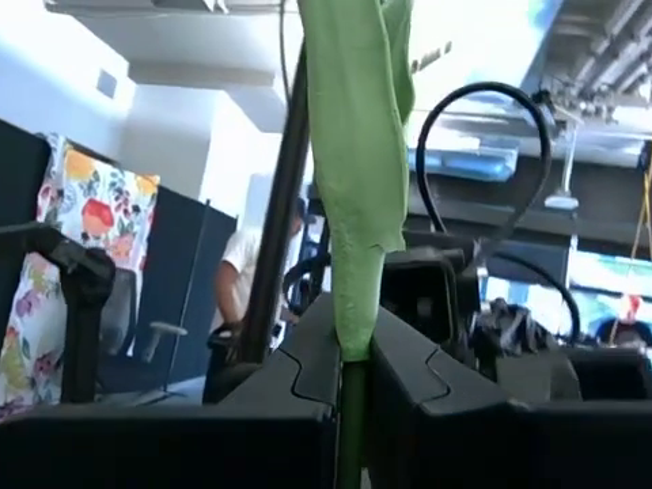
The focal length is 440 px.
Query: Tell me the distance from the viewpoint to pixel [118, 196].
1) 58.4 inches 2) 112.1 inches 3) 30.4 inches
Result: 2
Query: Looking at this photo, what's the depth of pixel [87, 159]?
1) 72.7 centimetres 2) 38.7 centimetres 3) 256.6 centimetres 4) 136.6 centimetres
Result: 3
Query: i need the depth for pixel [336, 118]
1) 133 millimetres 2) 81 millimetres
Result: 2
